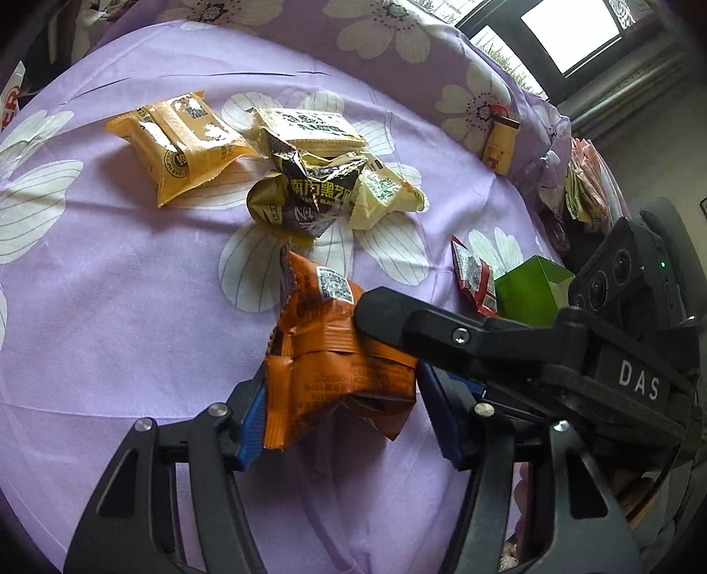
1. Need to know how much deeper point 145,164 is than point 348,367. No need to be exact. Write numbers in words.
Three centimetres
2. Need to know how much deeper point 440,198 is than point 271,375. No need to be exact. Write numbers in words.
Twenty-one centimetres
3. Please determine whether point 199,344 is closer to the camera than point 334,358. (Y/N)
N
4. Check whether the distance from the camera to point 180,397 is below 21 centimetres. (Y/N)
Y
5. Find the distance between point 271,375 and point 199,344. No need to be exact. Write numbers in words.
Five centimetres
